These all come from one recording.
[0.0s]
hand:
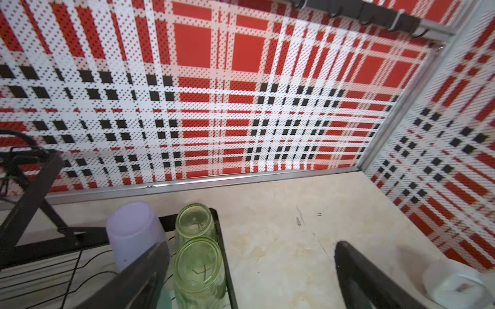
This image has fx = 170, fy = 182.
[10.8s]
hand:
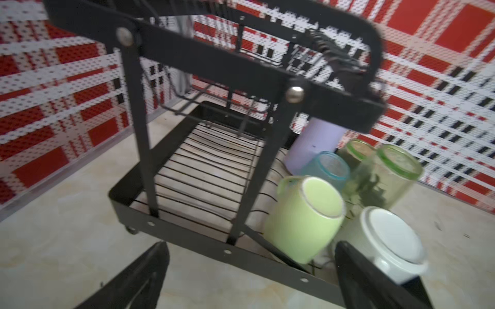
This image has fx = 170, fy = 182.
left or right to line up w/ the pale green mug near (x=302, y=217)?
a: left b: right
b
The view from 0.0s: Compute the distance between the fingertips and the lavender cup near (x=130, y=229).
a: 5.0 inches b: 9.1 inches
b
